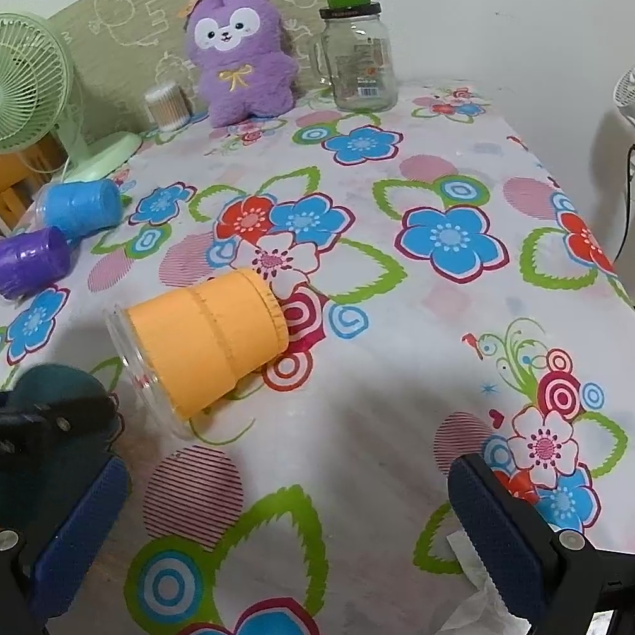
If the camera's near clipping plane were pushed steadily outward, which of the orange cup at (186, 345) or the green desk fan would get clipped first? the orange cup
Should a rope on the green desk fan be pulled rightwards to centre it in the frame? yes
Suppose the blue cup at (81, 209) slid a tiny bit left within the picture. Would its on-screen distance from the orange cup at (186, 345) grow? yes
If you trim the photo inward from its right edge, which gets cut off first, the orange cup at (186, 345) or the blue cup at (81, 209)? the orange cup
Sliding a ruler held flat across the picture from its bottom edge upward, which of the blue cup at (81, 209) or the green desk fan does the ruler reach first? the blue cup
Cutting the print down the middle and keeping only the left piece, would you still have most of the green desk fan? yes
